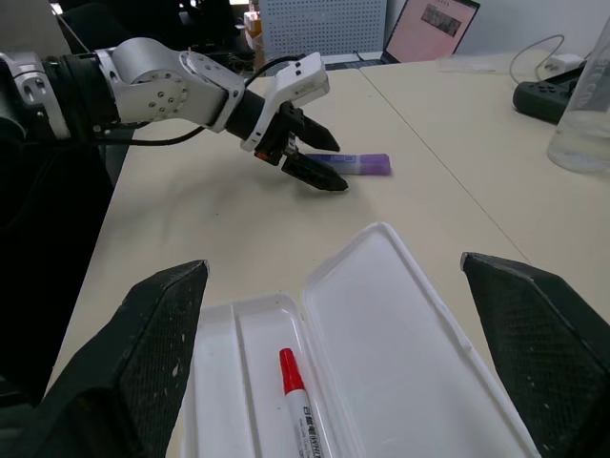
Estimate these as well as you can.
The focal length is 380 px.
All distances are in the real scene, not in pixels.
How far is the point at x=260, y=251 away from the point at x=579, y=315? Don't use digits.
thirty centimetres
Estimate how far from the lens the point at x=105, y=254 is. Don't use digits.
thirty-six centimetres
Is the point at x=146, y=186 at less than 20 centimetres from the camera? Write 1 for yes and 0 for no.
0
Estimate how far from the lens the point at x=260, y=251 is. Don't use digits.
thirty-five centimetres
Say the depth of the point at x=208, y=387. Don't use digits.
twenty-five centimetres
